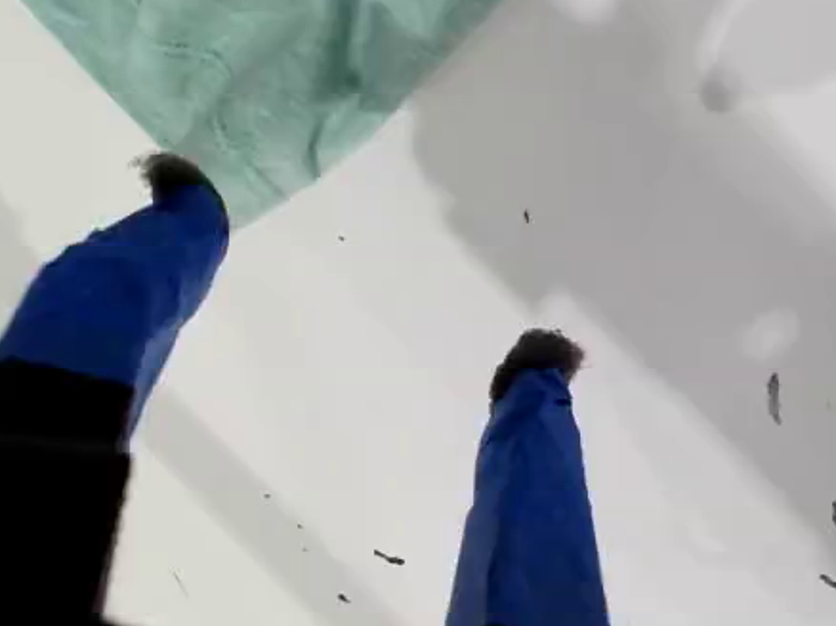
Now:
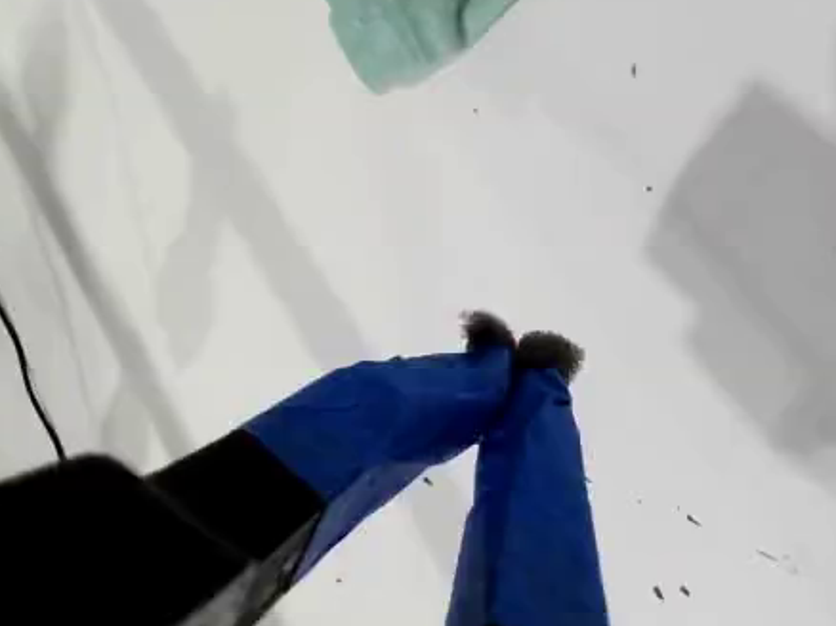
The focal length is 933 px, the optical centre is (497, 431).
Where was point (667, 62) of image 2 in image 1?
[559, 219]
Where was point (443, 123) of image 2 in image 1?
[298, 250]
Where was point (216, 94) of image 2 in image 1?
out of view
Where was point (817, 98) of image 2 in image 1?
[730, 267]
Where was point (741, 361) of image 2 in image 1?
[675, 498]
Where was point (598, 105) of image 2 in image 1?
[485, 253]
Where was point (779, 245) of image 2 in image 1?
[704, 397]
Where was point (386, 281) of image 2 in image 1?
[252, 399]
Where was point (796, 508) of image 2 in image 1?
[746, 623]
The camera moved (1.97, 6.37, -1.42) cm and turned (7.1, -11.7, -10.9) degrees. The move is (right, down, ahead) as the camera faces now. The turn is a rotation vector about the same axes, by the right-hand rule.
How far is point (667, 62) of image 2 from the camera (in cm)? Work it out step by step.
In image 1: (559, 219)
Lens distortion: small
With the camera's turn undone = (559, 219) rotated by (-7.1, 11.7, 10.9) degrees = (781, 366)
Disparity in y = 366 − 62 = 304 px
Pixels from centre = 366 − 431 = -65 px
Depth = (focal length × move down − pixels from centre × move ahead) / disparity = (933 × 6.37 − (-65) × (-1.42)) / 304 = (5943.21 − 92.3) / 304 = 5850.91 / 304 = 19.2 cm
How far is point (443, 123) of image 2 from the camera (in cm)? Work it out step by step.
In image 1: (298, 250)
Lens distortion: small
With the camera's turn undone = (298, 250) rotated by (-7.1, 11.7, 10.9) degrees = (518, 354)
Disparity in y = 354 − 123 = 231 px
Pixels from centre = 354 − 431 = -77 px
Depth = (focal length × move down − pixels from centre × move ahead) / disparity = (933 × 6.37 − (-77) × (-1.42)) / 231 = (5943.21 − 109.34) / 231 = 5833.87 / 231 = 25.3 cm
